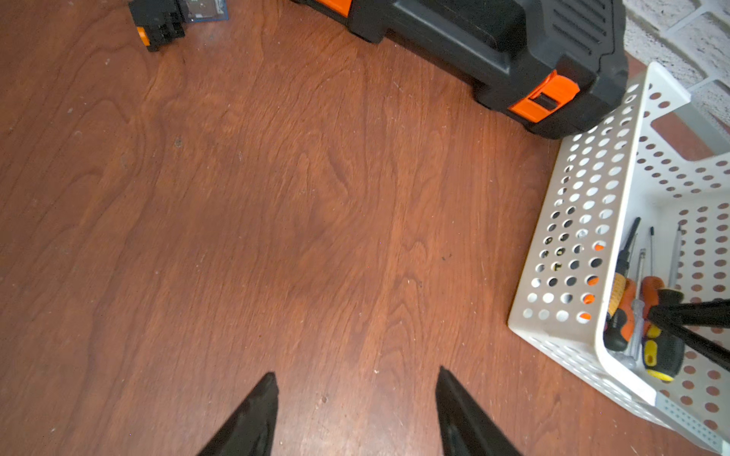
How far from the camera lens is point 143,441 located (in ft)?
0.519

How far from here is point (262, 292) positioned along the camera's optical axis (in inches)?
7.57

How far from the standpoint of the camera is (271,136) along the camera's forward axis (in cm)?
21.4

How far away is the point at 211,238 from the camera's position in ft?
0.618

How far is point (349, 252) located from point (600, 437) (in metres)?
0.320

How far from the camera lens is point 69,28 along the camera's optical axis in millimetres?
182

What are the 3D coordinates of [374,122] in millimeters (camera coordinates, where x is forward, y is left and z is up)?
(247, -13, 99)

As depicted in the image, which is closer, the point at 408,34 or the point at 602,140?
the point at 408,34

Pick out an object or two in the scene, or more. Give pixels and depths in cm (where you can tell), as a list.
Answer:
- black toolcase (493,43): 25.3 cm
- bin (572,220): 24.3 cm
- circuit board (204,8)

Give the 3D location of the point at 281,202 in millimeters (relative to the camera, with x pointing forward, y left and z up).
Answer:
(208, 64, 22)

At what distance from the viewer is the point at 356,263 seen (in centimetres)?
21.8

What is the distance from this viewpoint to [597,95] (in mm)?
239

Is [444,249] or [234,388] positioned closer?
[234,388]

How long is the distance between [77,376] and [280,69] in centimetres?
24.9

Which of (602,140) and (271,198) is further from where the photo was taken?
(602,140)

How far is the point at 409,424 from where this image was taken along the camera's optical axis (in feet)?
0.684

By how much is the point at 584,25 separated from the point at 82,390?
18.45 inches

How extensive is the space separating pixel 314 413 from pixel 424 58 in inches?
13.15
